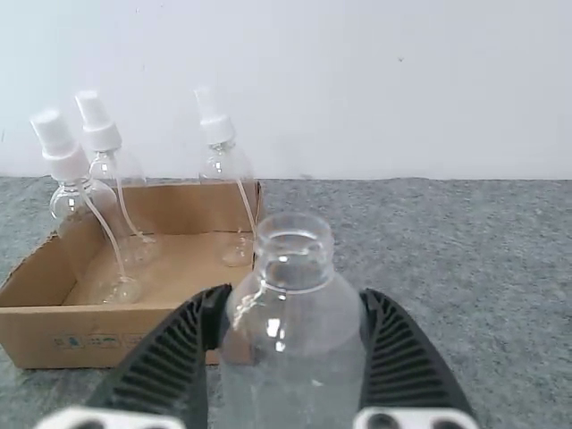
which one closer to camera, point column 392, row 63 or point column 21, row 382?
a. point column 21, row 382 b. point column 392, row 63
Answer: a.
What is the depth value of point column 468, row 121?
a. 11in b. 17in
Answer: b.
Let me know the depth of point column 403, row 276.
a. 13in b. 40in c. 19in d. 28in
Answer: a.
What's the distance to point column 397, row 218 from the camera position?
a. 34in b. 73in c. 156in d. 16in
Answer: d.
